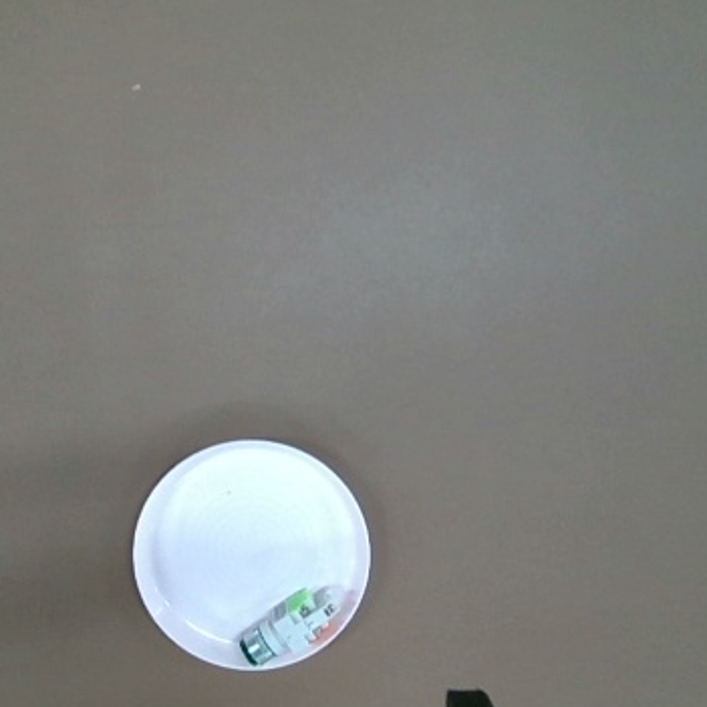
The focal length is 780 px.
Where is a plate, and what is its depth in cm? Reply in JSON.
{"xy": [248, 522], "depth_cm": 62.0}
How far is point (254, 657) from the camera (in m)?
0.605
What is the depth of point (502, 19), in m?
0.573
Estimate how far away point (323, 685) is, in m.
0.638
